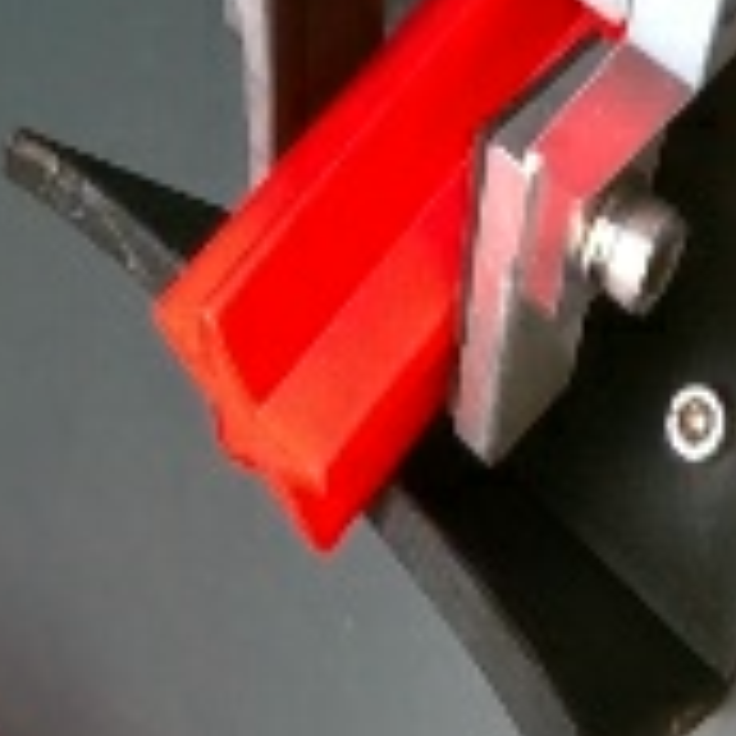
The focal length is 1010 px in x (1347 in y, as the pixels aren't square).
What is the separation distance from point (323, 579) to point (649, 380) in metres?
0.079

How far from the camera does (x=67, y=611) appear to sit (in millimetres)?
258

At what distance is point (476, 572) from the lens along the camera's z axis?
13.5 centimetres

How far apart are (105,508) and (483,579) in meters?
0.144

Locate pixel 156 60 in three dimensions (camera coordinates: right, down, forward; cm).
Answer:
(-5.3, -5.7, 25.4)

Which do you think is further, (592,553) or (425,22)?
(592,553)

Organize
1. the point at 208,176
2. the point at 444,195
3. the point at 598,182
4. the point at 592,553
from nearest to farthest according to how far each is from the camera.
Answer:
the point at 598,182, the point at 444,195, the point at 592,553, the point at 208,176

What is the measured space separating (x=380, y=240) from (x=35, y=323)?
161 mm

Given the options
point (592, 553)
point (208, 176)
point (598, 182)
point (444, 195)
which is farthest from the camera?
point (208, 176)

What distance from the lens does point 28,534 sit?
267 mm

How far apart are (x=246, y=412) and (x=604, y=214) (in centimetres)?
4.8

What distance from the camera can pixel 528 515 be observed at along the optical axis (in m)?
0.173

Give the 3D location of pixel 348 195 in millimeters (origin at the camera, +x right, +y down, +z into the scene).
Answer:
(-3, -17, 134)

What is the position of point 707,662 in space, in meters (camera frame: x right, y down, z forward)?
(0.058, 0.038, 0.169)

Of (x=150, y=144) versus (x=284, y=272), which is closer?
(x=284, y=272)

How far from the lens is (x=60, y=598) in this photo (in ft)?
0.851

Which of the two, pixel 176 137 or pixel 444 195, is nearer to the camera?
pixel 444 195

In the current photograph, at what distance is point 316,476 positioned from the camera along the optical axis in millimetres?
124

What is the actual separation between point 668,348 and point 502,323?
0.063 metres

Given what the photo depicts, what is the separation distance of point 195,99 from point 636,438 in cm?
12.6

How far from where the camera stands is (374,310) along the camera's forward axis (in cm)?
13.5

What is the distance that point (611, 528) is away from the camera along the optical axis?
0.179 m

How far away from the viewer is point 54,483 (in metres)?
0.263
